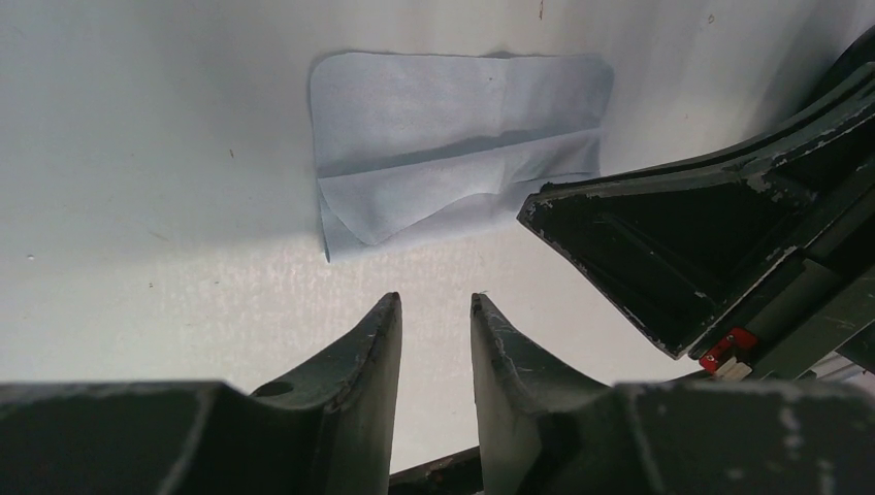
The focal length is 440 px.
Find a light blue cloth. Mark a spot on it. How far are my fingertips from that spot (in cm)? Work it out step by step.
Where the fingertips would meet: pixel (435, 302), depth ≈ 14.9 cm
Light blue cloth: pixel (448, 133), depth ≈ 17.5 cm
Forward = object depth − fingertip depth = 17.5 − 14.9 = 2.6 cm
Right of the fingertips ≈ 0.5 cm
Down from the fingertips ≈ -6.3 cm
Total distance = √(forward² + right² + down²) = √(2.6² + 0.5² + (-6.3)²) = 6.8 cm
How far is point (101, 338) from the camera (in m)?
0.146
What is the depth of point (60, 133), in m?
0.121
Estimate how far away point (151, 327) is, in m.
0.152
